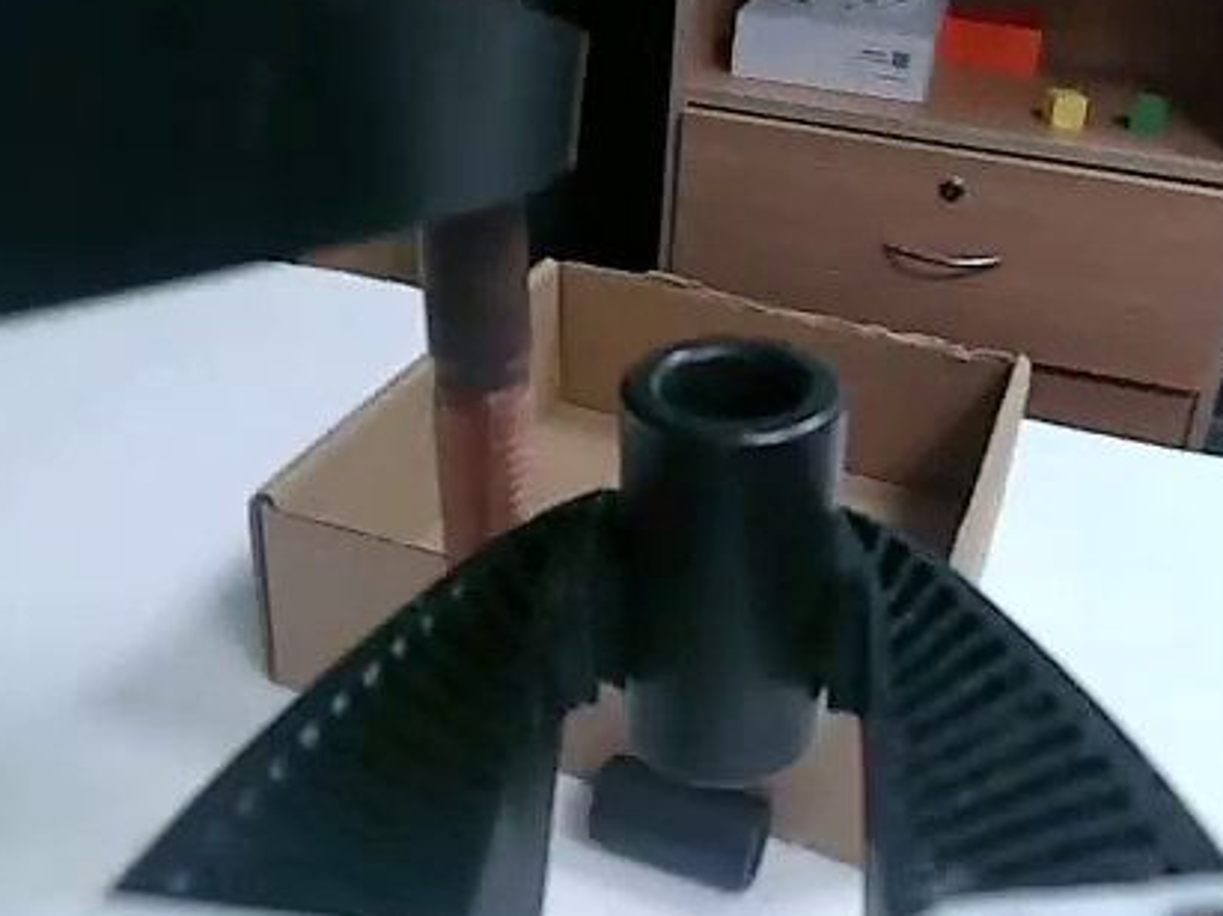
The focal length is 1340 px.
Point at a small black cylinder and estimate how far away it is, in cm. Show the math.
Position in the image: (676, 828)
Edge pixels: (590, 801), (762, 847)
Size in pixels = √((762 − 590)² + (847 − 801)²) = 178 px
True size ≈ 4.2 cm
Distance = focal length × true size / size in pixels = 1340 × 4.2 / 178 = 31.6 cm
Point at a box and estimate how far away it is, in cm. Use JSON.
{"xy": [343, 533], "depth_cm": 32.8}
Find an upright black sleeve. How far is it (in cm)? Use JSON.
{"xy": [730, 545], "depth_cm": 12.1}
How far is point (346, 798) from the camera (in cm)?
9.0
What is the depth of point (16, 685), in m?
0.35
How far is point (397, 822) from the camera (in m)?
0.09
